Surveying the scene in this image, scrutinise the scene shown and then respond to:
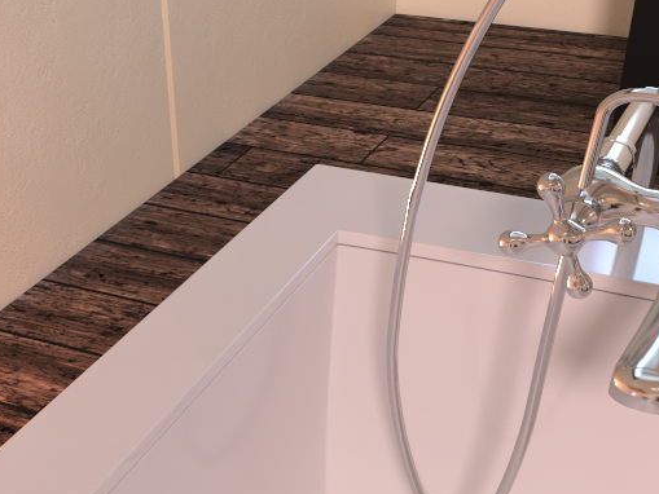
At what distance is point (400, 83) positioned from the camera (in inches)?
138

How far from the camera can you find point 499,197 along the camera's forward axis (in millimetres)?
1196

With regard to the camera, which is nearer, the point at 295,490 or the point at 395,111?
the point at 295,490

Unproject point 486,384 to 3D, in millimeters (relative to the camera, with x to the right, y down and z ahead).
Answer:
(152, 134, 1125)

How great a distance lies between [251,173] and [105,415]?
2.08 meters

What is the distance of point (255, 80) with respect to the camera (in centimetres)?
320

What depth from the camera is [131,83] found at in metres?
2.59

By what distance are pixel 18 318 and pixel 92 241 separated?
35 centimetres

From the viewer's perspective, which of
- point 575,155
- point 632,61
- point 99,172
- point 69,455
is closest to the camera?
point 69,455

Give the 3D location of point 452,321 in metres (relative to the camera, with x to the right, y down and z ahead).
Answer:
(0.12, 0.07, 1.12)

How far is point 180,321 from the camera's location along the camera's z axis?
97 cm

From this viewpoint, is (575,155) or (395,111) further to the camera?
(395,111)

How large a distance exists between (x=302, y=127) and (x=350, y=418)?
2.06 metres

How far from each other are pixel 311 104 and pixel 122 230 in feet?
3.04

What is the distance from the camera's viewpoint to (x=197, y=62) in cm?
286

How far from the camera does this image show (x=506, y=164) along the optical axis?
9.70ft

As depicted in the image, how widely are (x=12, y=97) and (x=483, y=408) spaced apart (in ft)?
4.51

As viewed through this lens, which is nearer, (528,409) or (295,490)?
(528,409)

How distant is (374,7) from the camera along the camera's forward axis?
3.96 metres

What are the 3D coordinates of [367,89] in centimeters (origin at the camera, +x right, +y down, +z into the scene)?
(11, -46, 346)

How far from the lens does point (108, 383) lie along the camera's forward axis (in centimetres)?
88

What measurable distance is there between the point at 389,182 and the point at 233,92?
6.28 ft

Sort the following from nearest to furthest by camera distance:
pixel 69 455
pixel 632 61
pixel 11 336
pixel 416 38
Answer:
1. pixel 69 455
2. pixel 11 336
3. pixel 632 61
4. pixel 416 38
